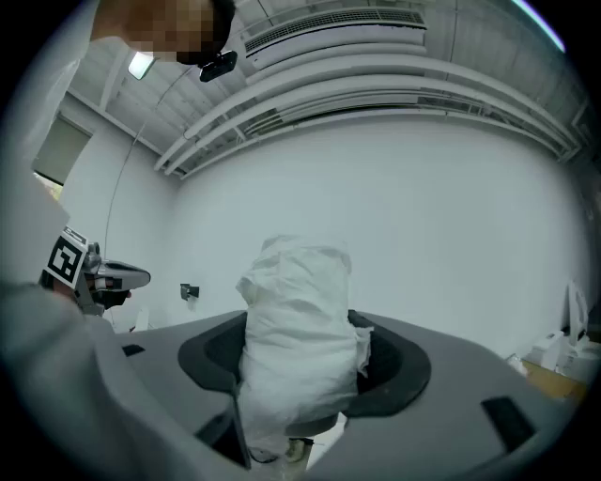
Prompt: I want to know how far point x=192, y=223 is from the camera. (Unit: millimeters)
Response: It's 1385 mm away.

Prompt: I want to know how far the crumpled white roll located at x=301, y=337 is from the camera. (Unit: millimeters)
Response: It's 73 mm away.

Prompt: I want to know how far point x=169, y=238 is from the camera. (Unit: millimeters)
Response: It's 1551 mm away.

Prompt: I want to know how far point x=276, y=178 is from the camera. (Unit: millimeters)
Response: It's 1099 mm away.

